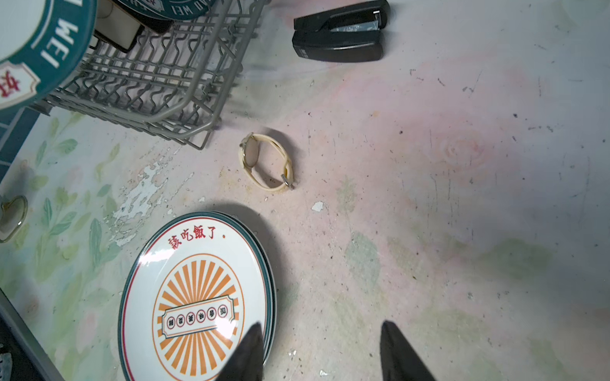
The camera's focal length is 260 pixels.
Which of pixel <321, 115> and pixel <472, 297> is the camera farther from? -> Pixel <321, 115> is farther.
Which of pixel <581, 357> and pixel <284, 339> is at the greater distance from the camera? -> Pixel <284, 339> is the more distant one.
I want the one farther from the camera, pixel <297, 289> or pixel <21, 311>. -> My answer is pixel <21, 311>.
